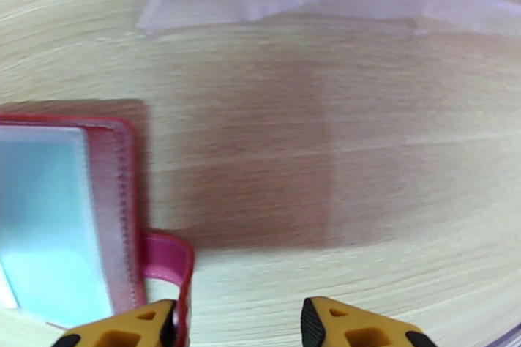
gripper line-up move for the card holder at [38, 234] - Left: 8.4 centimetres, up: 1.1 centimetres.
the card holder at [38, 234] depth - 10.2 centimetres.
